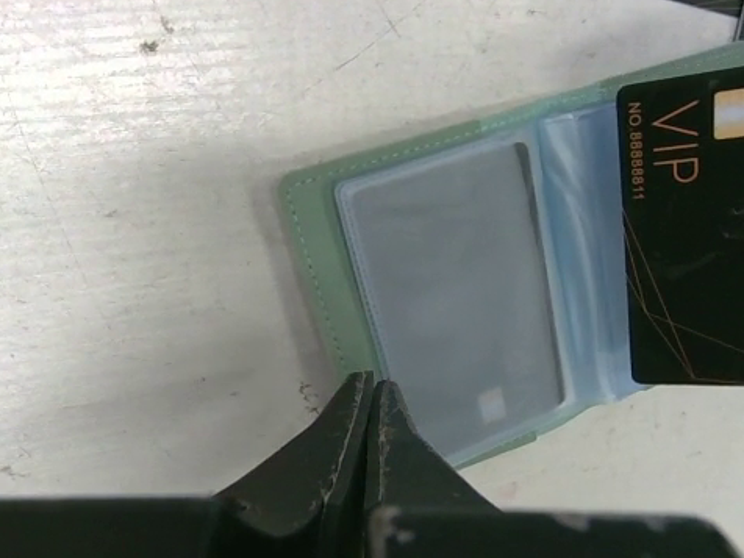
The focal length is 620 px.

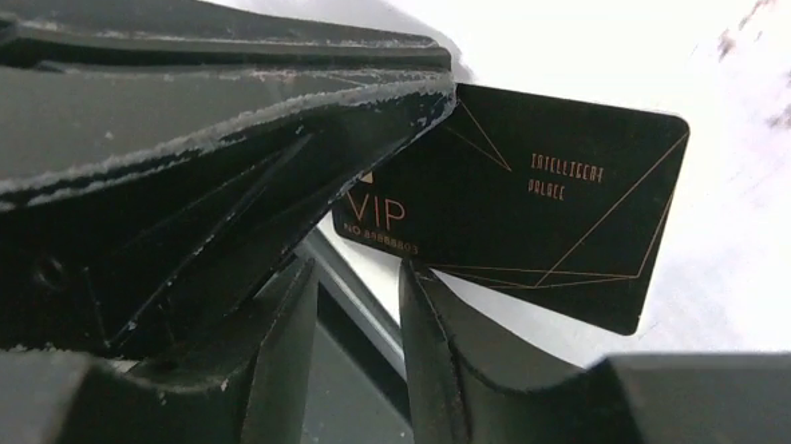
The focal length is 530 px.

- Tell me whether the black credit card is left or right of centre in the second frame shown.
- Right.
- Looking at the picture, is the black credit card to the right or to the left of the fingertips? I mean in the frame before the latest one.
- Right.
